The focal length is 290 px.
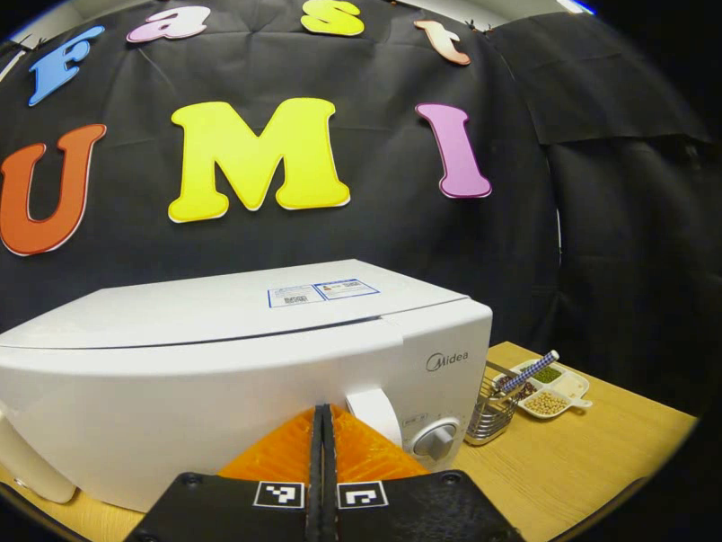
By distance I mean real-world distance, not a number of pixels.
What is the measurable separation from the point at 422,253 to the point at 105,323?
554mm

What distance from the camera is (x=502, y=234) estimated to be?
66.3 centimetres

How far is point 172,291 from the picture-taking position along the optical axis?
0.241 metres

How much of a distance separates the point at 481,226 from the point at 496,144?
283 mm

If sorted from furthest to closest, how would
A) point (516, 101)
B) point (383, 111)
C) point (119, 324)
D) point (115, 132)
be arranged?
point (516, 101), point (383, 111), point (115, 132), point (119, 324)

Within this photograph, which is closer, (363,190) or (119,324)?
(119,324)

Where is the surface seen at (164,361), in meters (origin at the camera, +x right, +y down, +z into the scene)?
(-0.090, 0.048, 0.104)

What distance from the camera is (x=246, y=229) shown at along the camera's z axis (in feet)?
1.551

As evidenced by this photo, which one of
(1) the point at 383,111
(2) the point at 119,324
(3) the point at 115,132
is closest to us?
(2) the point at 119,324

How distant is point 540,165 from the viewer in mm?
700

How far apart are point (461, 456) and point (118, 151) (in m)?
0.776

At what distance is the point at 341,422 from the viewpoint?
113mm

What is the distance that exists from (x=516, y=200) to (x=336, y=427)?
76.3 cm

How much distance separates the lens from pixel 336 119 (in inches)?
20.85

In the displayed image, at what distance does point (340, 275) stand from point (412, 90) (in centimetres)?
63.0

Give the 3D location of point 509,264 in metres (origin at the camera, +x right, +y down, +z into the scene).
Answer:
(0.388, -0.021, 0.676)

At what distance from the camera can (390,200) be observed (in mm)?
563

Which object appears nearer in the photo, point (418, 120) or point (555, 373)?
point (555, 373)

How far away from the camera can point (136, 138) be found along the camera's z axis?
0.360 metres

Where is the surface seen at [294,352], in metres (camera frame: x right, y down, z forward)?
(-0.030, 0.042, 0.122)

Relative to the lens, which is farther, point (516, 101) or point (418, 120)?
point (516, 101)

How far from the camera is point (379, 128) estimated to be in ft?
1.843

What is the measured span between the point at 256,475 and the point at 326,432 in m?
0.040
